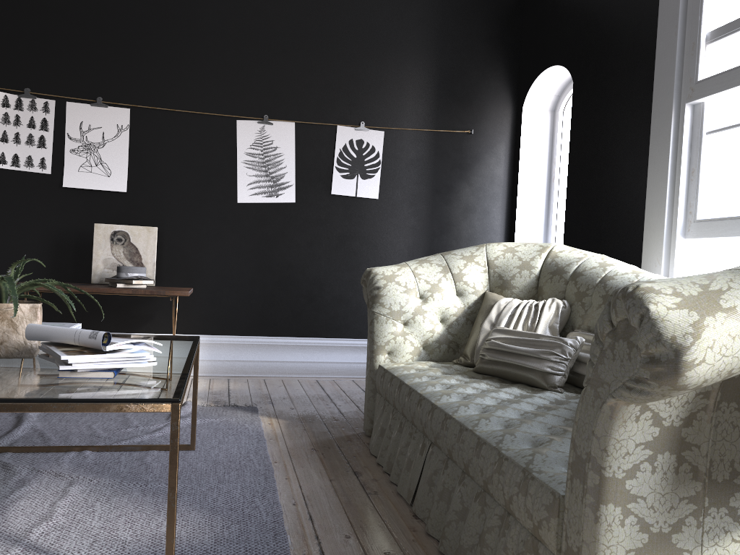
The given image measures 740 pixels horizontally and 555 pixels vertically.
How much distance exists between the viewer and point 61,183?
16.0ft

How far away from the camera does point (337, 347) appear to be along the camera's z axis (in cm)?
538

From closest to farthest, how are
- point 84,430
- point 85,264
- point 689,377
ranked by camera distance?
point 689,377 < point 84,430 < point 85,264

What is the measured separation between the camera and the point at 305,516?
2.40 m

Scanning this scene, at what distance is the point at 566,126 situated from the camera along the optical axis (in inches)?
216

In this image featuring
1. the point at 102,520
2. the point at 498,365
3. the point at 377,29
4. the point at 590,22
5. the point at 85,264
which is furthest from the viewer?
the point at 377,29

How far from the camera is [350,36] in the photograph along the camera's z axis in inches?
209

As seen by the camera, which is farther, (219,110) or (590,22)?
(219,110)

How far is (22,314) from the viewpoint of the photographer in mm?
2178

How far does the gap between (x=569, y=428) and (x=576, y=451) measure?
2.17 feet

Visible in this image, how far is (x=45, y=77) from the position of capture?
4.80m

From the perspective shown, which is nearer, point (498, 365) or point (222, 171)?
point (498, 365)

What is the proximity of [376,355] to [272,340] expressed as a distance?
6.34ft

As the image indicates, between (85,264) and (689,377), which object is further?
(85,264)

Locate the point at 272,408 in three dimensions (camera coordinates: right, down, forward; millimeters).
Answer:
(-625, 761, 4122)

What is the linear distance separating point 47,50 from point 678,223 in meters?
4.53

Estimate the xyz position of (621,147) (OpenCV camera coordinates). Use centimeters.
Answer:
(163, -92, 414)

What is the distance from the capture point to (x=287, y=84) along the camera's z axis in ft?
17.1

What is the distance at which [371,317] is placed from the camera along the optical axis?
357 centimetres

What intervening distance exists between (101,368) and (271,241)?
3.35m

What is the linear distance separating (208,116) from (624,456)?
14.7 feet

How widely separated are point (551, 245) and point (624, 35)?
1.64 metres

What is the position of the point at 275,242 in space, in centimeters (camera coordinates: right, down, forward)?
(-77, -39, 524)
